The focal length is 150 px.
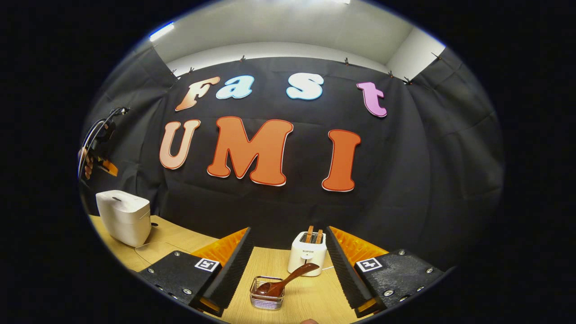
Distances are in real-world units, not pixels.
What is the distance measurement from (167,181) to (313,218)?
2.637ft

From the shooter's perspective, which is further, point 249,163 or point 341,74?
point 341,74

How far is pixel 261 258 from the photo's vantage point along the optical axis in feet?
1.58

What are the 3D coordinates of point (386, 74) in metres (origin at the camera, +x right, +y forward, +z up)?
(0.883, 0.812, 0.936)

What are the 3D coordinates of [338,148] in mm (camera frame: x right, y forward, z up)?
(219, 609, 85)

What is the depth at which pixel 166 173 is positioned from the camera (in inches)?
23.28

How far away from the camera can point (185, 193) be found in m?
0.58

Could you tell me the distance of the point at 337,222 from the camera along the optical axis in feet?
1.92

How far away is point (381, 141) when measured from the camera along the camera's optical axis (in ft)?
2.06

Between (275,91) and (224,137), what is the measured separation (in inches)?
14.82

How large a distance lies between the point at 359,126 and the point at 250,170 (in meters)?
0.57

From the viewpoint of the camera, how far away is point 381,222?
0.53m

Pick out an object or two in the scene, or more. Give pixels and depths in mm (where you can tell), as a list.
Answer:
- cooker (123, 216)
- wooden spoon (288, 278)
- white toaster (307, 253): 376 mm
- wire chopstick holder (267, 293)
- wooden table (310, 299)

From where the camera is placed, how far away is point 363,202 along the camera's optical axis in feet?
1.93

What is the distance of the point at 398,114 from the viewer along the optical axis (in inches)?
26.25

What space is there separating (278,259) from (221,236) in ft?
1.04

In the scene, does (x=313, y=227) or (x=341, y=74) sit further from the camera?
(x=341, y=74)
